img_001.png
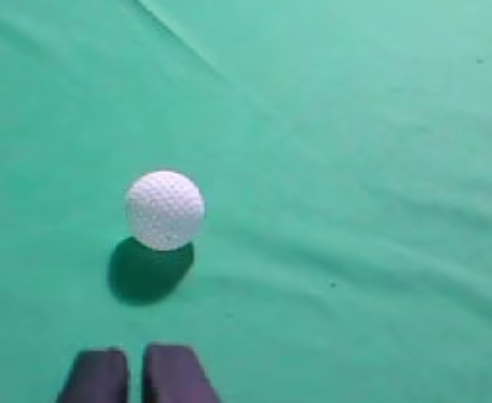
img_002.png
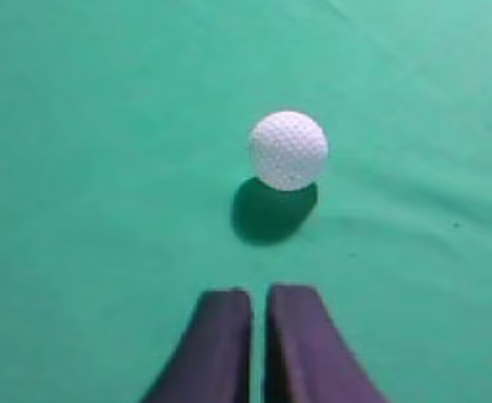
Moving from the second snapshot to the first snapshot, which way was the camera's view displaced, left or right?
Right.
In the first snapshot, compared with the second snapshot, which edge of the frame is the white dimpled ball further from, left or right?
Right.
